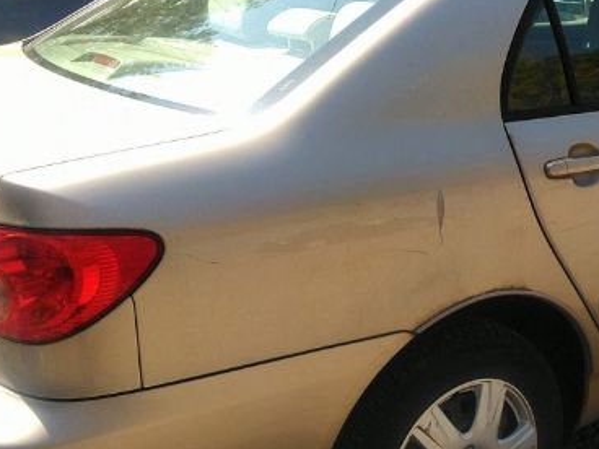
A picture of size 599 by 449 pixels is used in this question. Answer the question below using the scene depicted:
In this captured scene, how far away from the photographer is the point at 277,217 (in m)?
2.06

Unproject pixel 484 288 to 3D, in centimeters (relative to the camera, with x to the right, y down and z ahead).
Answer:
(42, 14, 231)

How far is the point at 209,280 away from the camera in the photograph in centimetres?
201

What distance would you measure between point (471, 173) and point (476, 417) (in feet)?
1.94

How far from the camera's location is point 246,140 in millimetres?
2107

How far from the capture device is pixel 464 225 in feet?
7.41

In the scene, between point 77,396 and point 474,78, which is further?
point 474,78

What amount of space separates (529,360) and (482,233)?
0.38m

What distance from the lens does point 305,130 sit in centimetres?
214

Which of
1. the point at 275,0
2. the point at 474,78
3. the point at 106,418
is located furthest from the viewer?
the point at 275,0

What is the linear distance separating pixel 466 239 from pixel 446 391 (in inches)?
13.8

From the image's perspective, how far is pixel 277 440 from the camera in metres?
2.13

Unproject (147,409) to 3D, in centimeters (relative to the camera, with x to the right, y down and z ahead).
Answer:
(-28, 34, 199)

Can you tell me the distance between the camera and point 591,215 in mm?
2455

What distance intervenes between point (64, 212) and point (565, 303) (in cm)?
121

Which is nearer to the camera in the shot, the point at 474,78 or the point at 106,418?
the point at 106,418

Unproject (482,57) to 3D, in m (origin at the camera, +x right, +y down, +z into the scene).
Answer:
(0.42, -0.39, 2.35)

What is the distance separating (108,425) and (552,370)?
1181 millimetres

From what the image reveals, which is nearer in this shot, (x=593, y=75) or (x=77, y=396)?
(x=77, y=396)

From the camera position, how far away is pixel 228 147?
209cm

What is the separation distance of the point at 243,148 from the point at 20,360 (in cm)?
57

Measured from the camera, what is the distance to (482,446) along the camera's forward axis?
8.02ft

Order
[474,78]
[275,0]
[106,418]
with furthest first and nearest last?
[275,0], [474,78], [106,418]
